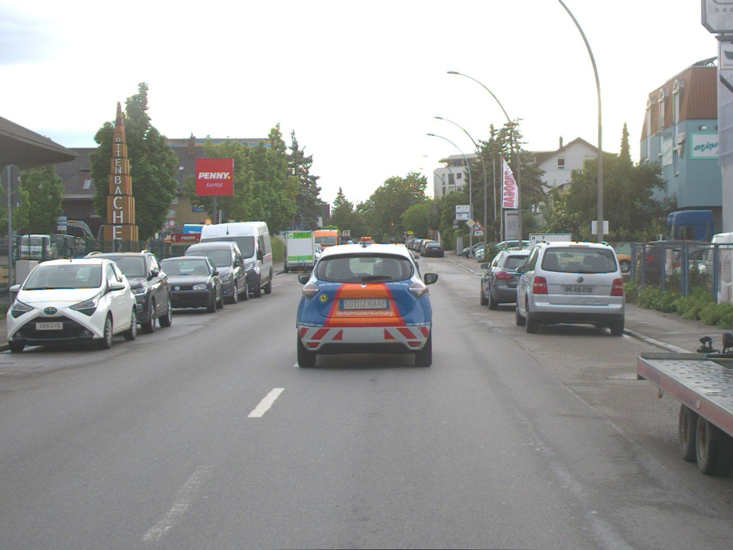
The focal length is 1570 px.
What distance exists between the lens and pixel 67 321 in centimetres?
2490

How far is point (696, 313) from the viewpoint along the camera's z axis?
106ft

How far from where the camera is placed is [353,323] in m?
18.8

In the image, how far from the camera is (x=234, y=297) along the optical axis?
4182cm

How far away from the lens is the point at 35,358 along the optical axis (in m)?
23.3

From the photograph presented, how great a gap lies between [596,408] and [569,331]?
44.7 feet

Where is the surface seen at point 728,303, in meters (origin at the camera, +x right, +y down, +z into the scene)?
(6.93, 0.54, 29.96)

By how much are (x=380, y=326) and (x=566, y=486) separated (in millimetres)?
8907

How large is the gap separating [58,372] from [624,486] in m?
11.9

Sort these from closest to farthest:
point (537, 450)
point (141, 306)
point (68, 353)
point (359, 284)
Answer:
point (537, 450), point (359, 284), point (68, 353), point (141, 306)

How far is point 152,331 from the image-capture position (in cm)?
2898

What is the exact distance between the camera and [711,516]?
9.01 m

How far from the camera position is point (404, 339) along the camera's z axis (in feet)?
61.6

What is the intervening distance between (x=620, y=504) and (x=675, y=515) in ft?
1.30

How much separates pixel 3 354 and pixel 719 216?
58.2 metres

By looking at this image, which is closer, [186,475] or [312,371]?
[186,475]

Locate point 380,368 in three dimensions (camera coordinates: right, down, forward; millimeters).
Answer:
(177, 1133, 19239)

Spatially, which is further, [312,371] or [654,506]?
[312,371]

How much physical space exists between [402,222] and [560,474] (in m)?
8.52

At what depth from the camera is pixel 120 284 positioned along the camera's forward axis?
25.9 metres

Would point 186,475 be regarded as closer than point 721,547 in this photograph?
No

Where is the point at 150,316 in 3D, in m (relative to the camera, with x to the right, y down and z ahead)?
(-3.88, 0.74, 28.27)

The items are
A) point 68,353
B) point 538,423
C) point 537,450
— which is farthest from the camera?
point 68,353
